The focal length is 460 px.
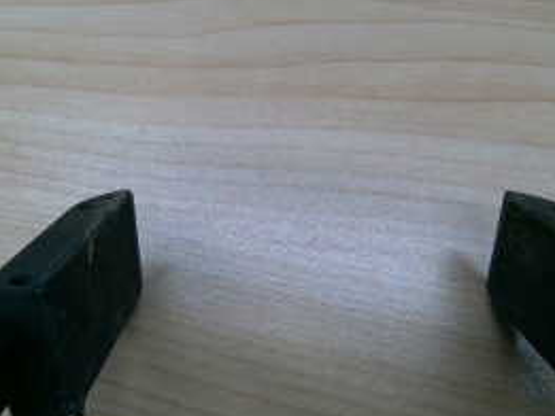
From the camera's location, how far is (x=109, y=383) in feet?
0.302

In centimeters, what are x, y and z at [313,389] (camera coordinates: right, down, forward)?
(0.7, 3.6, 9.2)

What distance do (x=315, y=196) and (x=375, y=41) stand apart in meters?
0.055

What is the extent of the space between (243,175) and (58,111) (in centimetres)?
5.3

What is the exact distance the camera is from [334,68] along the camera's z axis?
0.130 metres

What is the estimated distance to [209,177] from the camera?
0.114m

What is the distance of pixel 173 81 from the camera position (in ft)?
0.416

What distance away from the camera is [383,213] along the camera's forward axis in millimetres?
110

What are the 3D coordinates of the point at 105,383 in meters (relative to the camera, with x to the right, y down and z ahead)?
(-0.034, 0.035, 0.092)

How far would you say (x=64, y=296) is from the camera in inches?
2.38

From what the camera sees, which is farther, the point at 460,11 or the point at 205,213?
the point at 460,11

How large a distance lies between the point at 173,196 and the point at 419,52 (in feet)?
0.268

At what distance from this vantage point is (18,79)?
0.127 meters

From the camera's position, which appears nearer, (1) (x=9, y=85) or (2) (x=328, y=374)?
(2) (x=328, y=374)

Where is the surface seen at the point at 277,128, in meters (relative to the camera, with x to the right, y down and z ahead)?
(0.000, -0.021, 0.120)

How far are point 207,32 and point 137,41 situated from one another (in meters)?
0.020

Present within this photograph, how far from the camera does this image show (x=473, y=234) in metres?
0.108

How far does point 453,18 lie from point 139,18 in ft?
0.313

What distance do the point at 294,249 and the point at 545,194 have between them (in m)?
0.064

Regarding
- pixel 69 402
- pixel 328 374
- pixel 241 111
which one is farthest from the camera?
pixel 241 111

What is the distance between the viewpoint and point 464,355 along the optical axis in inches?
3.78

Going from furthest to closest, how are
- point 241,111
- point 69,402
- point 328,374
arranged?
point 241,111 > point 328,374 > point 69,402

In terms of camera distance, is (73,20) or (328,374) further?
(73,20)
